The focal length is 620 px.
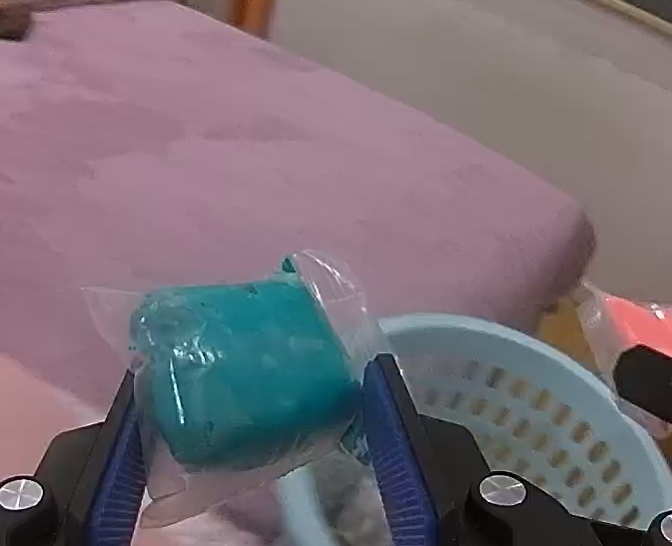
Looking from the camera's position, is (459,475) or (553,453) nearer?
(459,475)

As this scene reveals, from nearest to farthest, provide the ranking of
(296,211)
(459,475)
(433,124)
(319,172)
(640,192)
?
(459,475) < (296,211) < (319,172) < (433,124) < (640,192)

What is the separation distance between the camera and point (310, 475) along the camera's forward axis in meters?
0.300

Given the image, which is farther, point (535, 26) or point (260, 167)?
point (535, 26)

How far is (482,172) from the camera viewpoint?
3.857 ft

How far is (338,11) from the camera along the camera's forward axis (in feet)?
6.906

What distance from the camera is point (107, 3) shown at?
156.9cm

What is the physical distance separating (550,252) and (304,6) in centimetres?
156.7

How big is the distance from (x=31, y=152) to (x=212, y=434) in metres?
0.842

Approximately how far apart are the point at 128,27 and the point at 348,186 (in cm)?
85.1

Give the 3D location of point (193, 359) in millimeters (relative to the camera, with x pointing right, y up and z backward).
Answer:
(-27, -17, -116)

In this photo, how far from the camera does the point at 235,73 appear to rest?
1.282 m

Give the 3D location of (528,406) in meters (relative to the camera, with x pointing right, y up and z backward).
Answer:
(0.152, -0.105, -0.459)

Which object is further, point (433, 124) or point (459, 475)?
point (433, 124)

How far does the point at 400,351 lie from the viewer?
429 millimetres

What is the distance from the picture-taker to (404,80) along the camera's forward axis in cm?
204.6

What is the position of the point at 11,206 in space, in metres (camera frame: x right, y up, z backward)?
(-0.406, 0.080, -0.693)

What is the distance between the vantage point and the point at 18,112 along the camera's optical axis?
89.3 cm

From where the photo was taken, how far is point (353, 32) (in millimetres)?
2098

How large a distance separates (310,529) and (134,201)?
0.604 m

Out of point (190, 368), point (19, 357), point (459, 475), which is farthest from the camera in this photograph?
point (19, 357)

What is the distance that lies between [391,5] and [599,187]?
36.51 inches

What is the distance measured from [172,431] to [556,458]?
41.7 cm
